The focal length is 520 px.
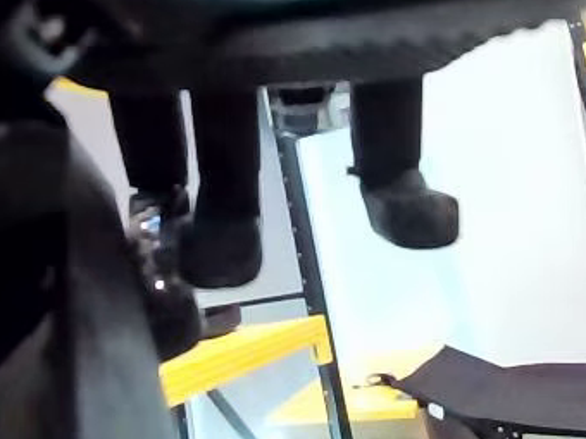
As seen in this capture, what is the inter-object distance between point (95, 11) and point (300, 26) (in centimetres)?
2.2

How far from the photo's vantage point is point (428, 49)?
0.211ft

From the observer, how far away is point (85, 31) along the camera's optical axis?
5.4 cm

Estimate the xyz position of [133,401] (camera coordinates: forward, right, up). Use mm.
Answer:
(63, -20, -22)

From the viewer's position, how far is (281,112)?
129mm

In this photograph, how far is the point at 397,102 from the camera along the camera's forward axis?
11.8 centimetres

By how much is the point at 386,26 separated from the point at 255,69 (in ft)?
0.052

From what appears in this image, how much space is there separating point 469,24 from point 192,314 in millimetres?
80

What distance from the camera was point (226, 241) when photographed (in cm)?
12.5

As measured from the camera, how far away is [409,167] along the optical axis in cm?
13.6

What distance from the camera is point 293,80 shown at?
67 millimetres

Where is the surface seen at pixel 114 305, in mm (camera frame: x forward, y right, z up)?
(68, -24, -12)

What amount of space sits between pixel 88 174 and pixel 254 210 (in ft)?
0.192

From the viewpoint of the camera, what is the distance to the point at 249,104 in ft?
0.370

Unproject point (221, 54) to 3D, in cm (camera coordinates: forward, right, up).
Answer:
(5.9, -0.8, 1.9)

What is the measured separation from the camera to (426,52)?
65 millimetres

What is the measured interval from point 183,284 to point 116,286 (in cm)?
4.7
